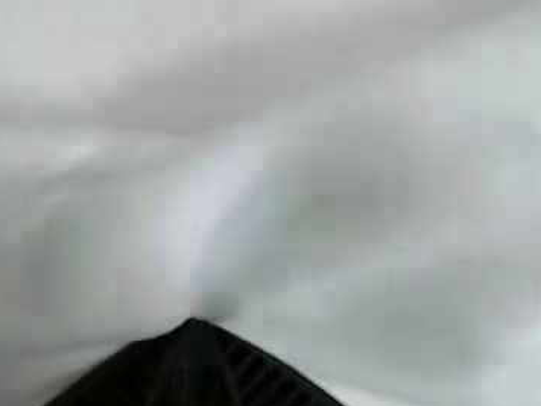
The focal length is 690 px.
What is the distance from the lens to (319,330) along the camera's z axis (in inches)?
5.22

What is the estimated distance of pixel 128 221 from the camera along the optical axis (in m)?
0.116

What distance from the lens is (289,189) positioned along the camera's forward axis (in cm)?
12.2

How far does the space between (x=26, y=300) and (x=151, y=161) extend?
1.30 inches

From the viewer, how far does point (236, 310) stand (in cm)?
12.8

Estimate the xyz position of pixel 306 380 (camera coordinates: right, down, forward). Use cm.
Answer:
(0.6, 2.9, 11.1)

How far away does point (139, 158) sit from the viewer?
11.5 centimetres

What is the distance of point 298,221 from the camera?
0.408 ft

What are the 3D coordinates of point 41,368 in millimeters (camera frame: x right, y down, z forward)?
(-42, 30, 123)

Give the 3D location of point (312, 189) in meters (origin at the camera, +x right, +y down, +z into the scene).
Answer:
(0.007, -0.002, 0.122)

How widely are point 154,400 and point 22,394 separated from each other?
0.035m

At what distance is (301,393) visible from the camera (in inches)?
4.23

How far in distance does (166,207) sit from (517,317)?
0.230 ft

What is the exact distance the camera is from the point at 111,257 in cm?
11.8

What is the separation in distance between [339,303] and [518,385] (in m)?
0.042

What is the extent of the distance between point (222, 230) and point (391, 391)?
0.167 feet

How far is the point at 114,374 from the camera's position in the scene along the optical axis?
0.108 metres

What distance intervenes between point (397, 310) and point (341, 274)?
13 mm
